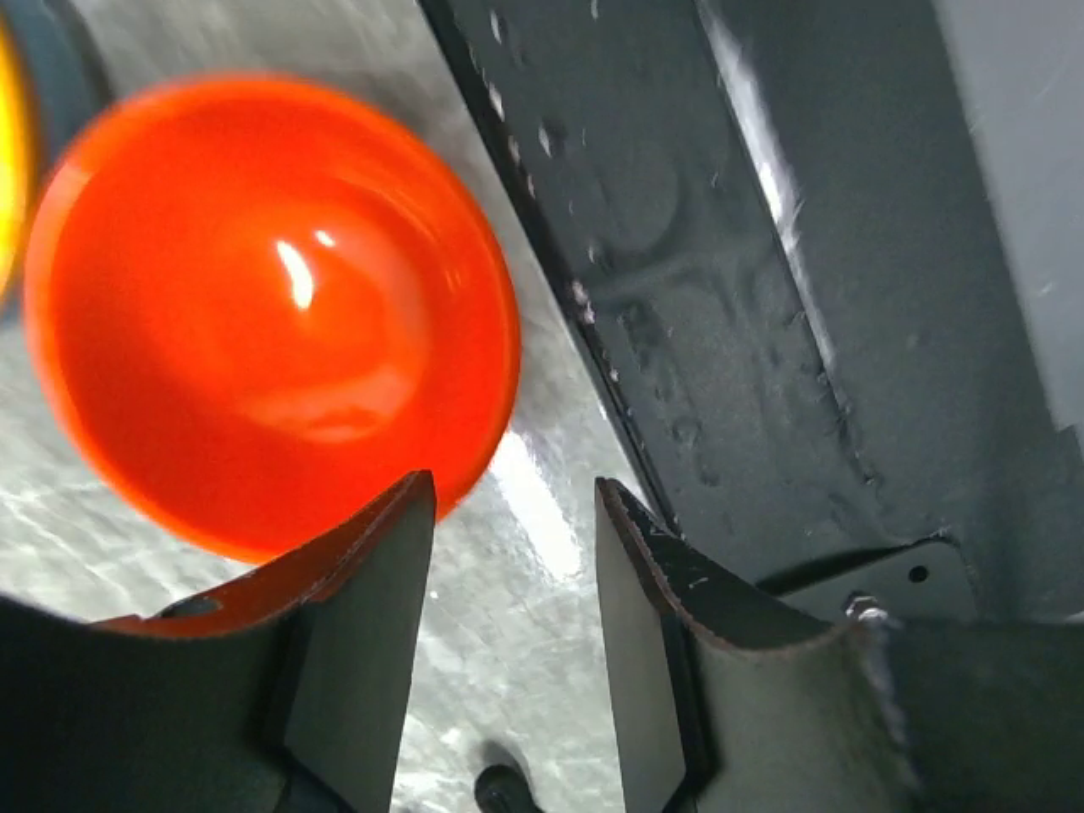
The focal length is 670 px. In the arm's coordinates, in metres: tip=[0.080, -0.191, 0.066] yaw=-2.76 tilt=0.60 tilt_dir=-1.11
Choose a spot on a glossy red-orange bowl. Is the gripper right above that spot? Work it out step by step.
Glossy red-orange bowl: pixel (273, 322)
Spot straight below the gripper: (533, 409)
Offset right in the picture ≈ -0.071 m
Offset up in the picture ≈ 0.031 m
Picture right, in the arm's axes = (cos(yaw), sin(yaw)) = (cos(-2.76), sin(-2.76)) = (-0.928, -0.372)
Picture up, in the arm's axes = (-sin(yaw), cos(yaw)) = (0.372, -0.928)
Move = offset right · picture right + offset up · picture up = -0.071 · (-0.928, -0.372) + 0.031 · (0.372, -0.928) = (0.077, -0.002) m
Goal = tip + move = (0.080, -0.191) + (0.077, -0.002) = (0.157, -0.193) m
Length of the move = √(0.077² + (-0.002)²) = 0.077 m
Lined up (within 0.02 m)? 0.077 ≥ 0.02, so no
